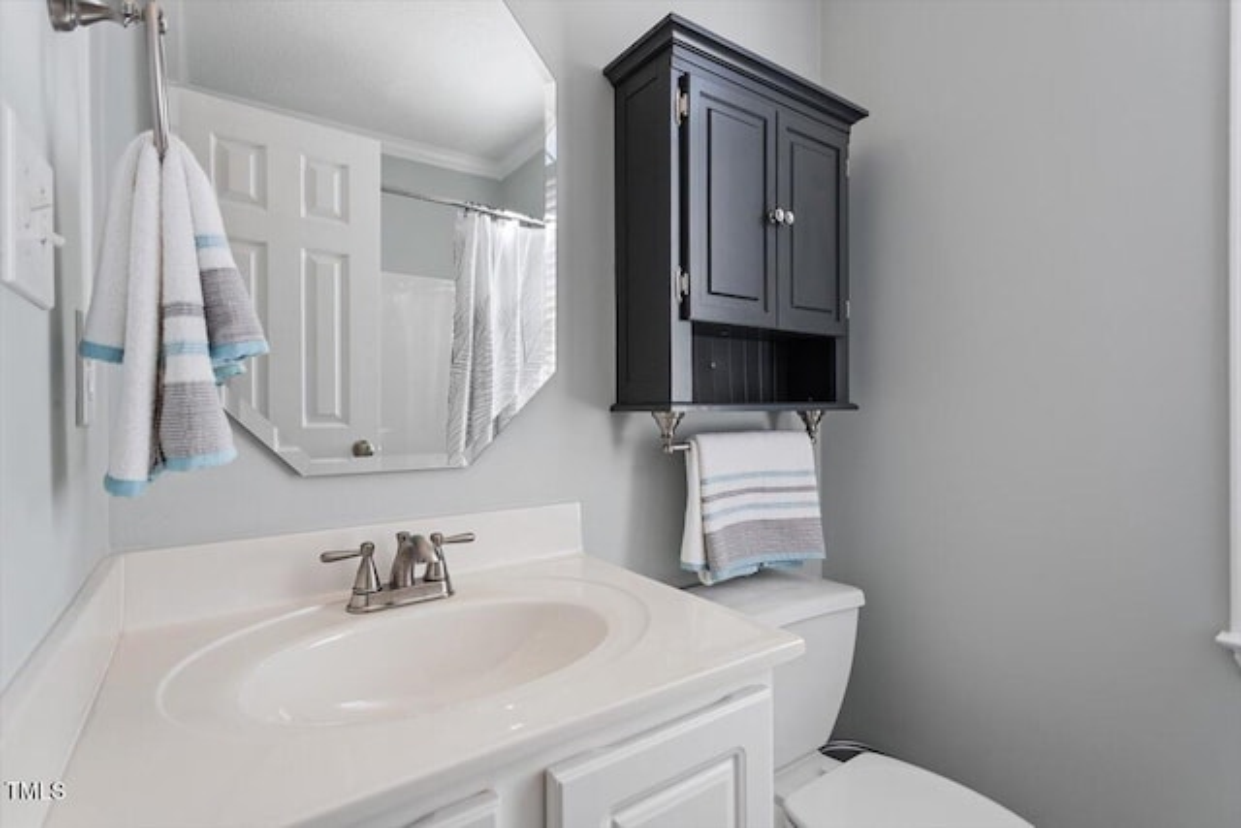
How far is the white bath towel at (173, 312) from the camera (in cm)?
61.6
